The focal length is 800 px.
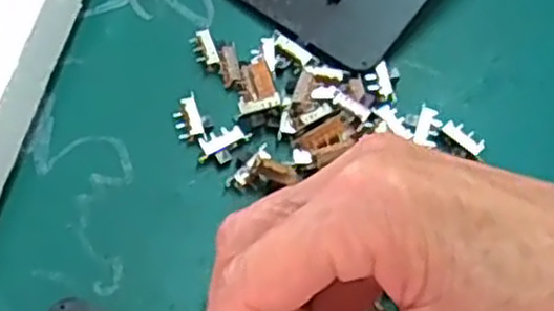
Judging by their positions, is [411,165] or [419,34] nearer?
[411,165]

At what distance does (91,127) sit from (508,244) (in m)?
0.17

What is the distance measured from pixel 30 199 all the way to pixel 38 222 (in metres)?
0.01

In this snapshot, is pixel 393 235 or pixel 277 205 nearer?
pixel 393 235

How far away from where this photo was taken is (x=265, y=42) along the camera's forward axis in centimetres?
32.1

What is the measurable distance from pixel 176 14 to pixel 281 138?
7.4cm

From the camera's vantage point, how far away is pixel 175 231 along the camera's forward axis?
0.28 metres

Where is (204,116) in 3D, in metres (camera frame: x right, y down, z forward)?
(-0.028, -0.015, 0.305)

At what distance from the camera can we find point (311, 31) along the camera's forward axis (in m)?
0.33

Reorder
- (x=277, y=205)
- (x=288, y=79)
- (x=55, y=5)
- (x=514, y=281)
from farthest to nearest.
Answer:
(x=288, y=79) > (x=55, y=5) > (x=277, y=205) > (x=514, y=281)

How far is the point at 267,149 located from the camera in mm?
301

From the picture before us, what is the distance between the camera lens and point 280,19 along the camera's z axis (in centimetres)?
32.8

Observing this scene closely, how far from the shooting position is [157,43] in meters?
0.32

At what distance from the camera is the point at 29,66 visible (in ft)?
0.88

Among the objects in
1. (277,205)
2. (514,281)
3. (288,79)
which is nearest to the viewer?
(514,281)

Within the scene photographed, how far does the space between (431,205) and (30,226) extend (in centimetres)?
15.1

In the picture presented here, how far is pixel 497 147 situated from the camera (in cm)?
31.0

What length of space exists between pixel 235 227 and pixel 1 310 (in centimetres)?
9.3

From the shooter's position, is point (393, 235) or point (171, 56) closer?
point (393, 235)

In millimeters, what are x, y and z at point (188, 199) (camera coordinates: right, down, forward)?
(-32, 16, 291)

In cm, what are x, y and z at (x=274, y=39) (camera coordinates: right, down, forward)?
(-0.1, -4.7, 32.1)

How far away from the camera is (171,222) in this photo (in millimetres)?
286

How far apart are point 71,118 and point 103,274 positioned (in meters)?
0.07
